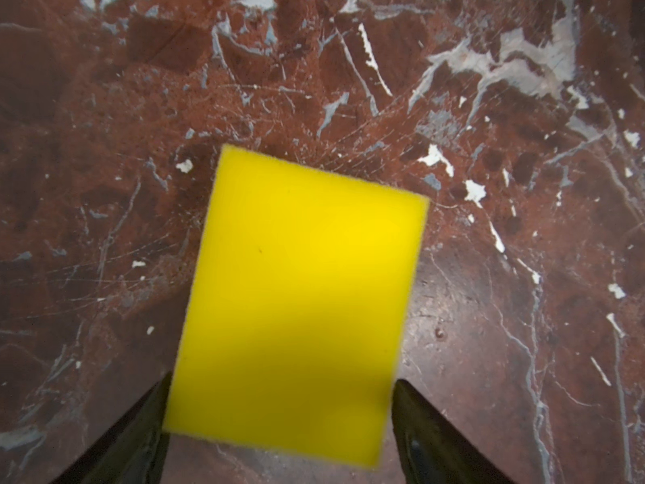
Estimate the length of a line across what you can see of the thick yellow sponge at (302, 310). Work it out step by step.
True size ≈ 6.9 cm
Endpoints: (192, 287), (403, 331)
Size in pixels = sqrt((403 - 192)^2 + (331 - 287)^2) = 216 px
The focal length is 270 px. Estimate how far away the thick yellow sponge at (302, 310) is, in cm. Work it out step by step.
Depth = focal length * true size / size in pixels = 270 * 6.9 / 216 = 8.6 cm
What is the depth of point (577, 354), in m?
0.12
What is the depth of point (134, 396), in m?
0.11
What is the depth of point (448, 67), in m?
0.12
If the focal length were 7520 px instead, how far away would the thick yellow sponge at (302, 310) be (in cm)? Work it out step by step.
Depth = focal length * true size / size in pixels = 7520 * 6.9 / 216 = 240.2 cm
